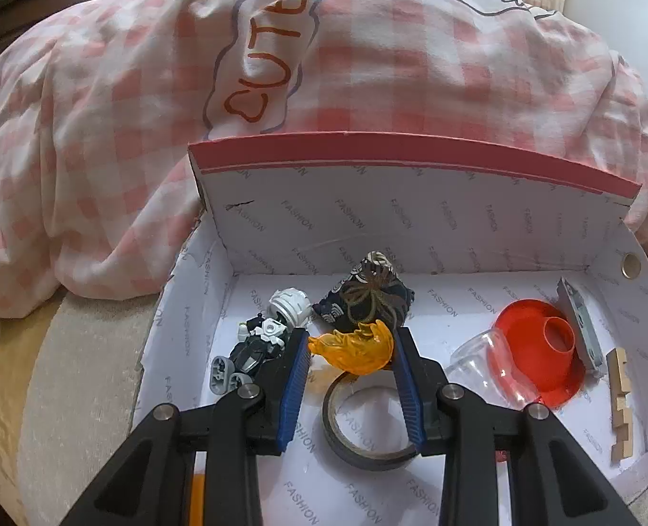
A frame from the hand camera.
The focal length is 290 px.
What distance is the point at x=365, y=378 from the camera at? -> Somewhere near 12.2cm.
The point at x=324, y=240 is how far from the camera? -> Looks like 15.6cm.
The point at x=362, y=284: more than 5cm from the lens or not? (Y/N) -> Y
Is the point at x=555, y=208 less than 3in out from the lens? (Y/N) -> N
